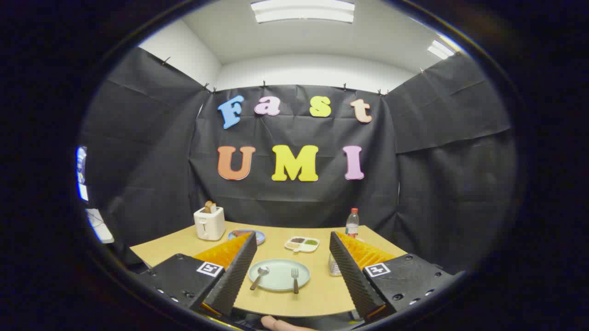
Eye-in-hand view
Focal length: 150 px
The z-distance from the camera to the plate at column 279, row 274 is 15 inches.
Point column 204, row 106 appears at a camera distance of 42 inches.
The image puts point column 316, row 202 at a depth of 42 inches.
From the viewpoint of this photo, point column 320, row 129 is 46 inches away.
Point column 316, row 193 appears at a camera distance of 43 inches.
Relative to the camera, point column 265, row 235 sits at a depth of 30 inches.
Point column 236, row 245 appears at a camera distance of 4 inches.
distance from the plate at column 279, row 274 to point column 236, row 245 is roughly 17 inches
